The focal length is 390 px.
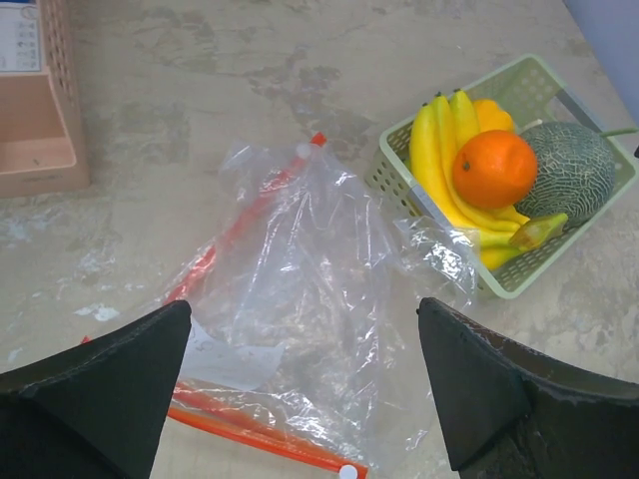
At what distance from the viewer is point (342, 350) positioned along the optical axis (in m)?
0.39

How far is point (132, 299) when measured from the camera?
0.36 m

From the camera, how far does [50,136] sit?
0.39m

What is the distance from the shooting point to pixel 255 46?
0.50 metres

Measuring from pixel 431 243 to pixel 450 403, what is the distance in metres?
0.26

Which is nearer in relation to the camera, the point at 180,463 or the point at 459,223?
the point at 180,463

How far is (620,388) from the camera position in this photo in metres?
0.07

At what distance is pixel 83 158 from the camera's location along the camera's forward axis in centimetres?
37.7

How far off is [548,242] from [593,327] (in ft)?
0.49

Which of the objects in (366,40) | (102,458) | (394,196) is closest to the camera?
(102,458)

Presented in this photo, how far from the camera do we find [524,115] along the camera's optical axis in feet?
1.81

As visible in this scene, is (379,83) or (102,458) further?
(379,83)

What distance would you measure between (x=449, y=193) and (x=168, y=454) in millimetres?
360

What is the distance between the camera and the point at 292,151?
0.44 meters

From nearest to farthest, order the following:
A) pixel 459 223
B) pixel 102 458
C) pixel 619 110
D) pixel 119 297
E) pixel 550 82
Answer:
pixel 102 458 → pixel 119 297 → pixel 459 223 → pixel 550 82 → pixel 619 110

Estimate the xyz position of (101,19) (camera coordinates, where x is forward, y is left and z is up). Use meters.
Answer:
(0.459, 0.267, 0.267)

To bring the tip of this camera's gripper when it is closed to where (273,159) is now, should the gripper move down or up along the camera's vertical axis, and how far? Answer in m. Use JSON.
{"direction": "up", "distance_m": 0.117}

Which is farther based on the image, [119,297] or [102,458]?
[119,297]

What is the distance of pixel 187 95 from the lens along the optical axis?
0.45 m

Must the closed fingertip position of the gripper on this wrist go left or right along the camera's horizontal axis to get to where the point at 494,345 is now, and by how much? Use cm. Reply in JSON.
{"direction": "right", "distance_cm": 5.0}

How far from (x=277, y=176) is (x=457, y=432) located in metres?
0.35

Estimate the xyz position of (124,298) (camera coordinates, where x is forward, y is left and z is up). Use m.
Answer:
(0.360, 0.187, -0.052)

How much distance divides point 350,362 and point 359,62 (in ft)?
1.31

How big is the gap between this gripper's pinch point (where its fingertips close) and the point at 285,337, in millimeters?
247

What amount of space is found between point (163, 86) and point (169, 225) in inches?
6.89

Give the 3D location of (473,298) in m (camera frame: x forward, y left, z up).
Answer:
(0.342, -0.132, -0.049)

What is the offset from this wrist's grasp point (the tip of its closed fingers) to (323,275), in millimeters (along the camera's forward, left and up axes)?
(267, -8, -10)
